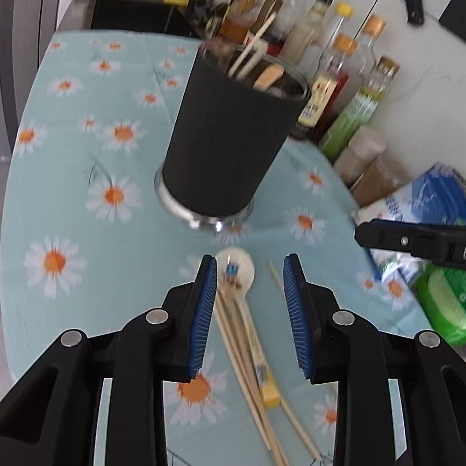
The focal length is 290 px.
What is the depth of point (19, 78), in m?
0.863
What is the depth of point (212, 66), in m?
0.200
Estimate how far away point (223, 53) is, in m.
0.252
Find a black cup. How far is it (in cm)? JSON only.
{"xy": [231, 131], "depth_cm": 22.4}
